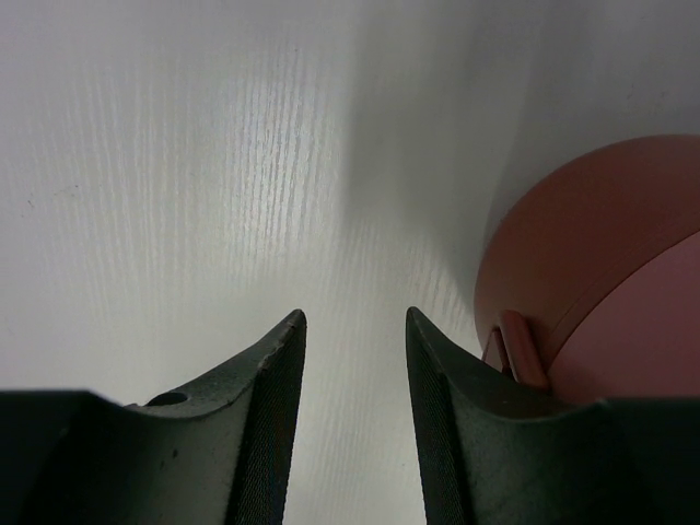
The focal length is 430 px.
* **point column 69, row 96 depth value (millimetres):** 183
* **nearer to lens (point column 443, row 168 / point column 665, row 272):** point column 665, row 272
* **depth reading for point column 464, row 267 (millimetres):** 212
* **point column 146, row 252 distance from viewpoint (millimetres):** 213
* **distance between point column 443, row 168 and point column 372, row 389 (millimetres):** 131
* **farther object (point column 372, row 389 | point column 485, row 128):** point column 372, row 389
